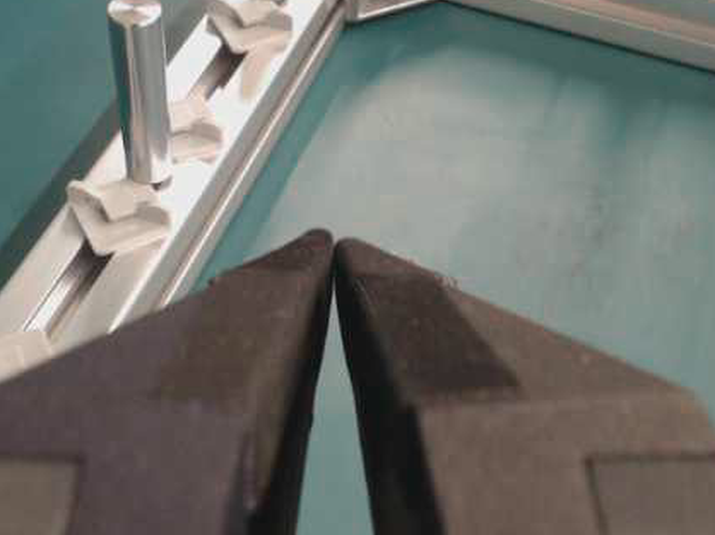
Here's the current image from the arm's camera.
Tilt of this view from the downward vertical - 39 deg
